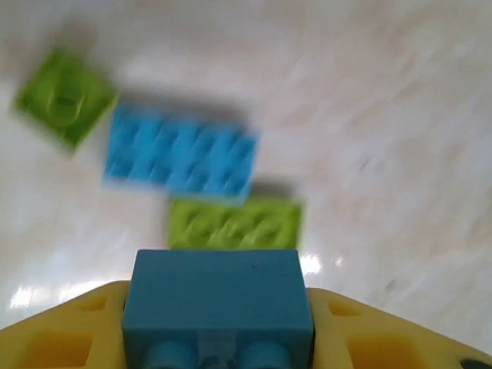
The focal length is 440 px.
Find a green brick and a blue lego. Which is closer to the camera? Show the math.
Green brick: at (68, 96), depth: about 17.7 cm
Blue lego: at (217, 325), depth: about 7.3 cm
Compare the depths: 7.3 < 17.7
Closer to the camera: blue lego
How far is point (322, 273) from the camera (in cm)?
23.3
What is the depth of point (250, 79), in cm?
20.9
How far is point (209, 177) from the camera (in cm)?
19.3
